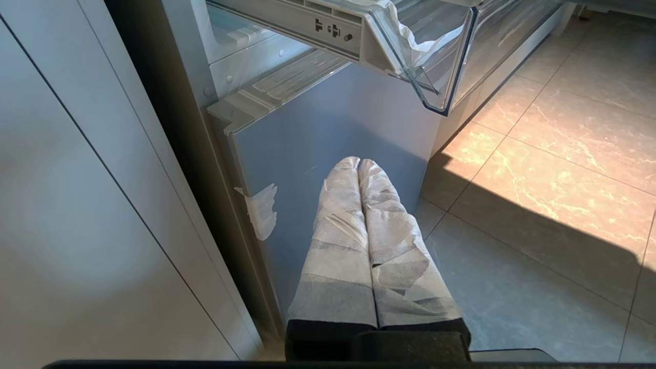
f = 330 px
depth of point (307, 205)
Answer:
0.52 m
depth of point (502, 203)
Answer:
1.28 m
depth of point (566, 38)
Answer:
2.20 m
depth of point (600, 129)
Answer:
1.58 m
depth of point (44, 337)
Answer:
0.36 m
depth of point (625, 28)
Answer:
2.28 m
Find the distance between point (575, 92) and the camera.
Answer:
1.78 m
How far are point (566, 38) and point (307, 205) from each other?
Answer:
2.55 m
